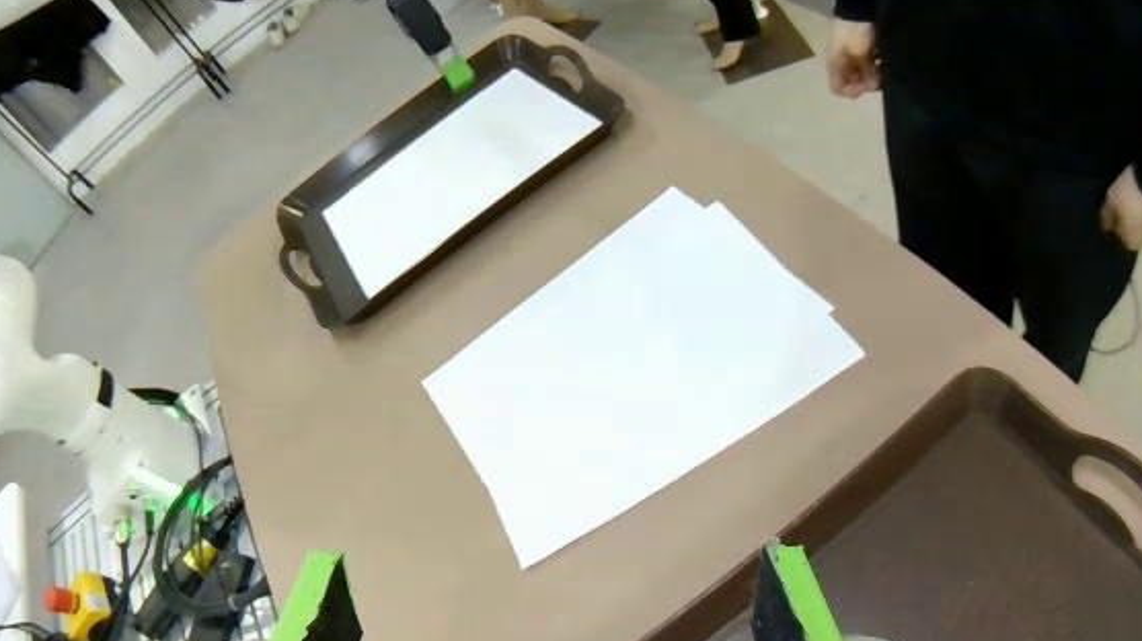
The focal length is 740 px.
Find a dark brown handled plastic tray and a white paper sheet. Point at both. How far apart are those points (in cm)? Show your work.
Dark brown handled plastic tray: at (960, 549), depth ~ 40.5 cm
White paper sheet: at (676, 337), depth ~ 58.7 cm
Gap across the image ~ 20.5 cm
Depth gap = 58.7 - 40.5 = 18.2 cm
Total distance = sqrt(gap across the image**2 + depth gap**2) = sqrt(20.5**2 + 18.2**2) = 27.4 cm
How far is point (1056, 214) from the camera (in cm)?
60.1
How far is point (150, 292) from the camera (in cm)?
294.6
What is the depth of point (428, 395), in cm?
66.1
